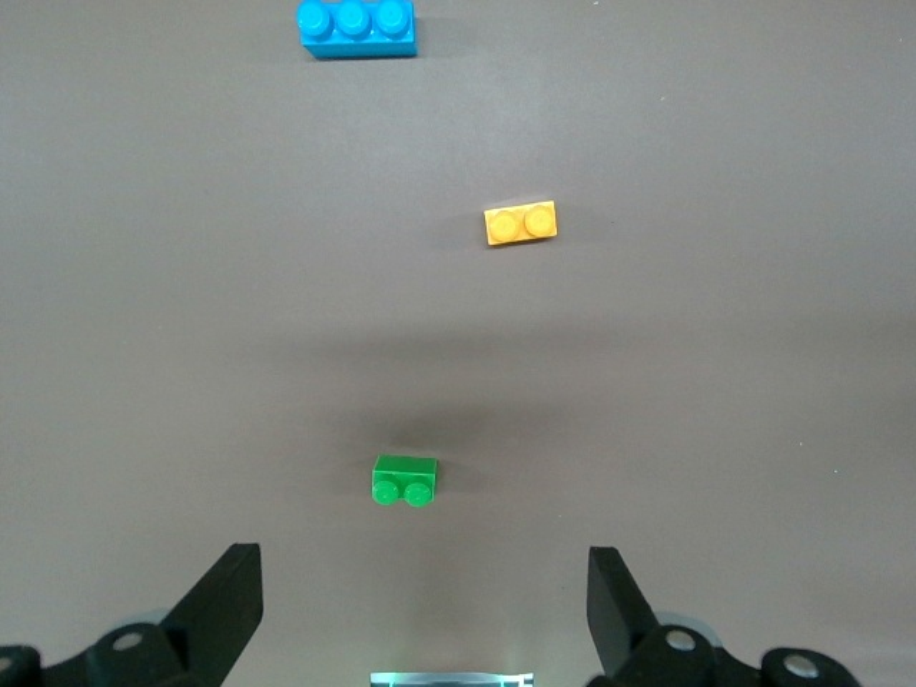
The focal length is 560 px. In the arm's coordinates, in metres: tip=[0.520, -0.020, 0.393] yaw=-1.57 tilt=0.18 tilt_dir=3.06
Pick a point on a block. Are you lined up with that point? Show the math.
Block: pixel (351, 27)
Where the gripper would land: (457, 304)
Offset right in the picture ≈ -0.081 m
Offset up in the picture ≈ 0.238 m
Picture right, in the arm's axes = (cos(yaw), sin(yaw)) = (cos(-1.57), sin(-1.57)) = (0.001, -1.000)
Picture up, in the arm's axes = (-sin(yaw), cos(yaw)) = (1.000, 0.001)
Move = offset right × picture right + offset up × picture up = -0.081 × (0.001, -1.000) + 0.238 × (1.000, 0.001) = (0.238, 0.081) m
Goal = tip + move = (0.520, -0.020) + (0.238, 0.081) = (0.758, 0.061) m
Distance to move = √(0.238² + 0.081²) = 0.251 m
Lined up (within 0.02 m)? 0.251 ≥ 0.02, so no
